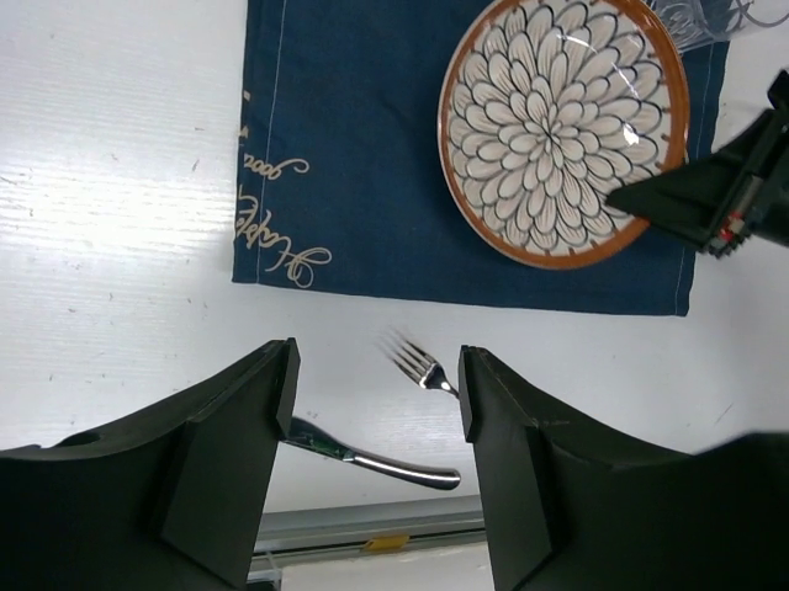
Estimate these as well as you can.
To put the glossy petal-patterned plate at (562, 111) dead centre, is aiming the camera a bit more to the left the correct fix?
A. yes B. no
B.
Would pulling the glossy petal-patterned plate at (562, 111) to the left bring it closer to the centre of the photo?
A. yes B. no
A.
